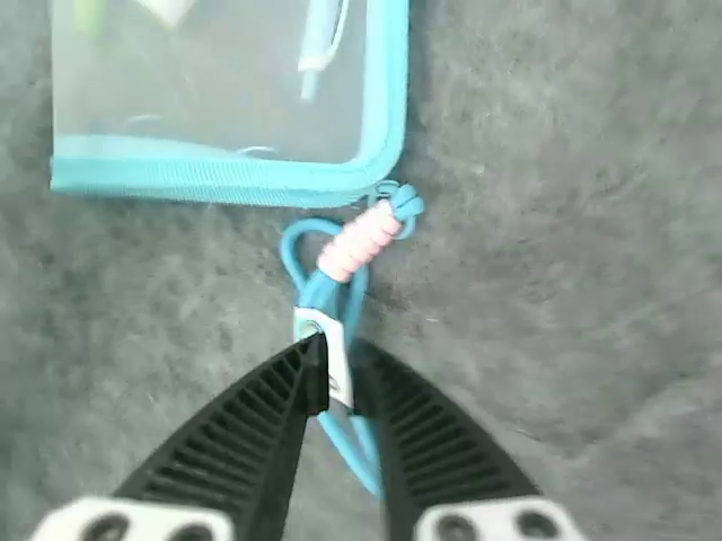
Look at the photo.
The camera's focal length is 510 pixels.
What depth does the camera see pixel column 240, row 167 at?
Its depth is about 18.1 centimeters.
Estimate the camera's range to pixel column 649, row 177.
I'd estimate 20.7 centimeters.
In this picture, how far from the camera is pixel column 670, row 163?
It's about 20.7 centimeters away.
